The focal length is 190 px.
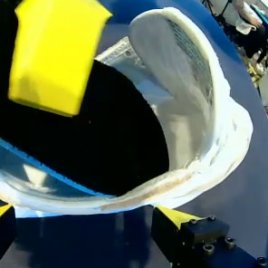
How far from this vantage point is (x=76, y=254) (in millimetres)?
152

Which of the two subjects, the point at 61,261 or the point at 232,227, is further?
the point at 232,227

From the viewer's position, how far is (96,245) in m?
0.162

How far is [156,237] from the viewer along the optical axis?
0.372 ft

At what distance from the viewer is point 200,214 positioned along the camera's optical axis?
203 mm

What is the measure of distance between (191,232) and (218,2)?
2.066 meters

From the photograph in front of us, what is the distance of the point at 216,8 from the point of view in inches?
59.63

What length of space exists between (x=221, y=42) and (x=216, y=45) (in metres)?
0.034

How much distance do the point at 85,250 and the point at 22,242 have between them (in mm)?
63

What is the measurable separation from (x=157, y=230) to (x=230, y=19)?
6.789 ft

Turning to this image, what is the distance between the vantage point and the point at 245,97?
0.316 meters

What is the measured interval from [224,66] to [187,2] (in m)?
0.257

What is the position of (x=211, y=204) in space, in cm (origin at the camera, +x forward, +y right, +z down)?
(21.2, 10.0, 8.3)

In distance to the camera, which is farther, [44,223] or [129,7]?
[129,7]

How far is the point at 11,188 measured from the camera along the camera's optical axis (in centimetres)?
8.1

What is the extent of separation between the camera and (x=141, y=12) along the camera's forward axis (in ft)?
1.124

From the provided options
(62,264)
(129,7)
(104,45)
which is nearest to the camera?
(62,264)

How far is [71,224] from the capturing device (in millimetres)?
163

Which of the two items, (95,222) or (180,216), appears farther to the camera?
(95,222)

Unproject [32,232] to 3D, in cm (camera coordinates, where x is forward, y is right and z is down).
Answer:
(14.8, -9.2, 9.7)

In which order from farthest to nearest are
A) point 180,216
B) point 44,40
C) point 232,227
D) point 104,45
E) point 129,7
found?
point 129,7 → point 104,45 → point 232,227 → point 180,216 → point 44,40

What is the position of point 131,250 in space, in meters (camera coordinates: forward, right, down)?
(0.169, 0.004, 0.116)

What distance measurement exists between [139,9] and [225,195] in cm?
37.2
